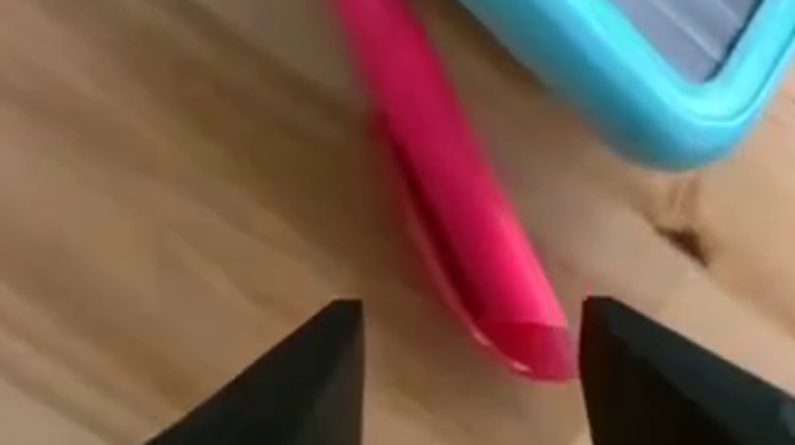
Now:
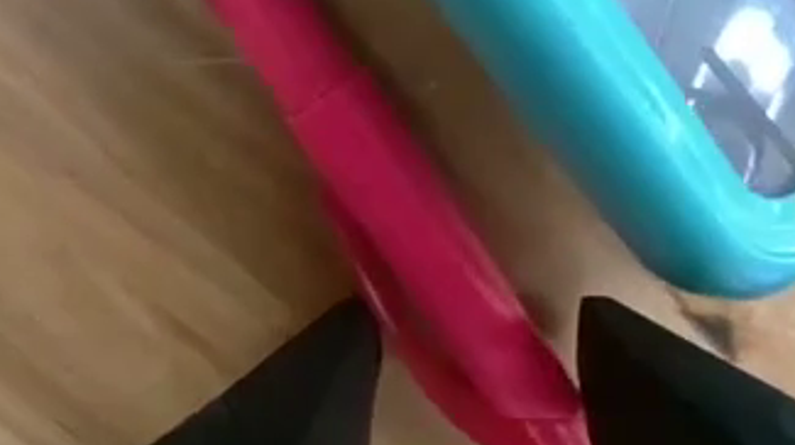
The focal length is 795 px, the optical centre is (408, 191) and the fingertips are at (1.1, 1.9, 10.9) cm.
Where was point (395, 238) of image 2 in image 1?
[428, 182]
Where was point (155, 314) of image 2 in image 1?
[239, 285]
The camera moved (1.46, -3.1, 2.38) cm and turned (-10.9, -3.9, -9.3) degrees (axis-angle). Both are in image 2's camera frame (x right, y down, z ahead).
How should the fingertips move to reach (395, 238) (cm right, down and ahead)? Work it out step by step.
In image 1: (428, 182)
Lens distortion: small
Without the rotation = (428, 182) rotated by (10.9, 3.9, 9.3) degrees = (497, 37)
Disparity in y = 37 - 238 = -201 px
Pixels from centre = 37 - 191 = -154 px
Depth = (focal length × move down - pixels from centre × move ahead) / disparity = (795 × (-3.1) - (-154) × 2.38) / (-201) = (-2464.5 - (-366.52)) / (-201) = -2097.98 / (-201) = 10.4 cm
Right of the camera = (x - centre x) × depth / focal length = (395 - 408) × 10.4 / 795 = -0.2 cm
Down from the camera = (y - centre y) × depth / focal length = (238 - 191) × 10.4 / 795 = 0.6 cm
From the fingertips = (right, down, depth) - fingertips = (-0.2, 0.6, 10.4) - (1.1, 1.9, 10.9) = (-1.3, -1.3, -0.5) cm
Is that point where the fingertips would close? maybe
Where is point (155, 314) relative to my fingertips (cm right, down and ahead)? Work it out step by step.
In image 1: (239, 285)
Lens distortion: small
Without the rotation = (239, 285) rotated by (10.9, 3.9, 9.3) degrees = (294, 110)
Disparity in y = 110 - 314 = -204 px
Pixels from centre = 110 - 191 = -81 px
Depth = (focal length × move down - pixels from centre × move ahead) / disparity = (795 × (-3.1) - (-81) × 2.38) / (-204) = (-2464.5 - (-192.78)) / (-204) = -2271.72 / (-204) = 11.1 cm
Right of the camera = (x - centre x) × depth / focal length = (155 - 408) × 11.1 / 795 = -3.5 cm
Down from the camera = (y - centre y) × depth / focal length = (314 - 191) × 11.1 / 795 = 1.7 cm
From the fingertips = (right, down, depth) - fingertips = (-3.5, 1.7, 11.1) - (1.1, 1.9, 10.9) = (-4.6, -0.2, 0.2) cm
Is that point where the fingertips would close? maybe
